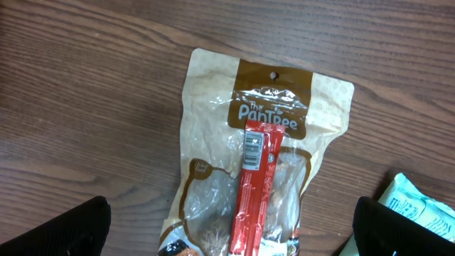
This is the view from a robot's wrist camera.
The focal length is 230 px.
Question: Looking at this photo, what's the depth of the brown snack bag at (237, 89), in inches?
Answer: 7.9

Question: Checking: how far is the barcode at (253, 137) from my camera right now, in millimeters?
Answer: 195

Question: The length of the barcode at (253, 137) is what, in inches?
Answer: 1.3

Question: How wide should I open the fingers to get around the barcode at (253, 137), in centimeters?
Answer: 1.4

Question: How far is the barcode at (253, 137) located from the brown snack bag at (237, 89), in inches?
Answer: 1.7

